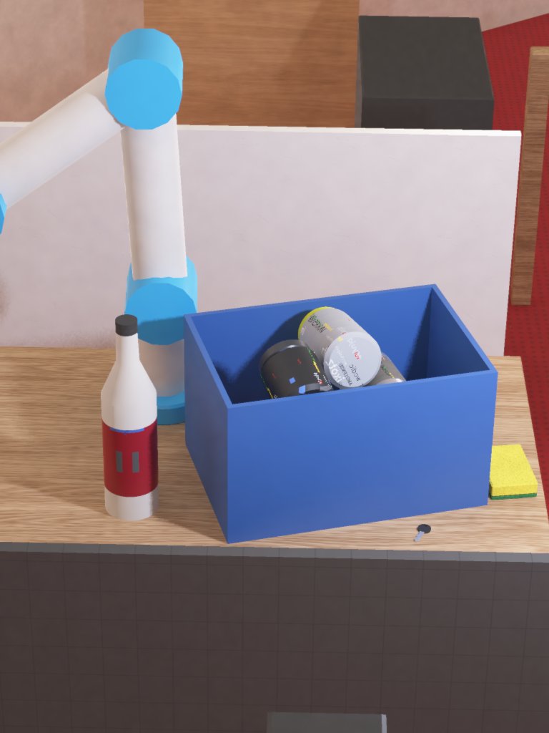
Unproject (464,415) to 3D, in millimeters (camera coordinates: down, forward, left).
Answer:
(67, 2742, -261)

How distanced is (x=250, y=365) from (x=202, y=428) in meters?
0.146

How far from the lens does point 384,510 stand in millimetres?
2789

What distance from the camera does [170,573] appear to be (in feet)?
8.288

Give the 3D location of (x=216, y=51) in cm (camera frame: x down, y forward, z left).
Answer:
(-80.8, 513.0, 15.0)

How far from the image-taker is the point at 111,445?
2736 mm

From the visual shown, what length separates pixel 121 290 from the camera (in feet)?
11.502

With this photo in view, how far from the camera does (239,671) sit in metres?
2.606

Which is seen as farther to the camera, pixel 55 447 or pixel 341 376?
pixel 55 447

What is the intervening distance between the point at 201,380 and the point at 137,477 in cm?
16.1

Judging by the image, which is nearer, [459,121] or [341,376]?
[341,376]

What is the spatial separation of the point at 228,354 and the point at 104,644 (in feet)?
1.670

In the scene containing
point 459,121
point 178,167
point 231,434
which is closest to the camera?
point 231,434

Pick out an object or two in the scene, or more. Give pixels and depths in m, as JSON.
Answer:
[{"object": "jar", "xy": [292, 371], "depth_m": 2.681}]

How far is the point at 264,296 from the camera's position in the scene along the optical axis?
3.506 m

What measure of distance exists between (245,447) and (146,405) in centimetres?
15.0

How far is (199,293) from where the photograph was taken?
3.506 metres

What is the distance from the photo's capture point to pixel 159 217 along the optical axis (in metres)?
2.853
